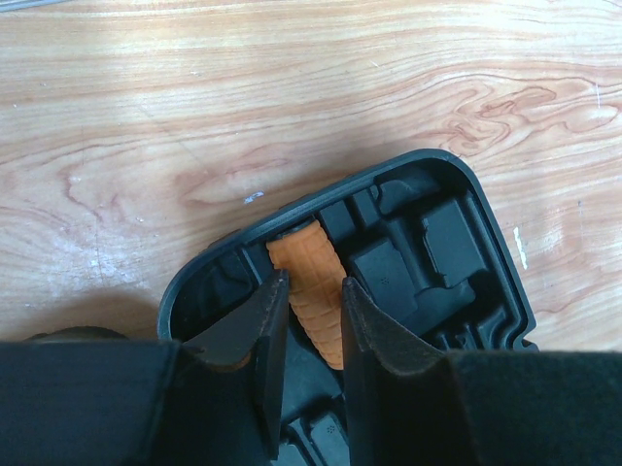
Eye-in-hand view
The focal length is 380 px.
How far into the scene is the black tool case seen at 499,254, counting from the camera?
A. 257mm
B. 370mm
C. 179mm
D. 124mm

C

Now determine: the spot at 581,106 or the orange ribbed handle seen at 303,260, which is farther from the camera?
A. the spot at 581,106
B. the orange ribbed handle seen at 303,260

A

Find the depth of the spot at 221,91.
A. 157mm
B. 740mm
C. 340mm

A

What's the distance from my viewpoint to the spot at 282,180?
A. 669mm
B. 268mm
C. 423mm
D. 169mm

D

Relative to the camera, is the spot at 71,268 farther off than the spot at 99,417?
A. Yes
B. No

A

